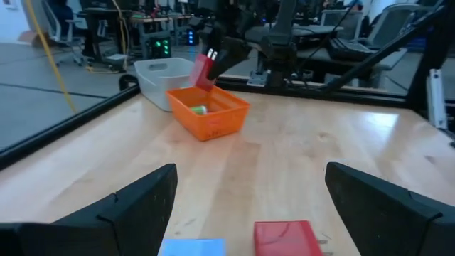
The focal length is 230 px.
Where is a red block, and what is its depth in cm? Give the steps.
Location: (285, 238)
Endpoints: (254, 238), (316, 238)
Span in pixels = 316 − 254 = 62 px
Actual span ≈ 5.7 cm
Depth = focal length × actual span ÷ span in pixels = 230 × 5.7 ÷ 62 = 21.1 cm
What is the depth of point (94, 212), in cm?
6.2
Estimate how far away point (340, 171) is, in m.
0.09
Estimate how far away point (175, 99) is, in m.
0.44
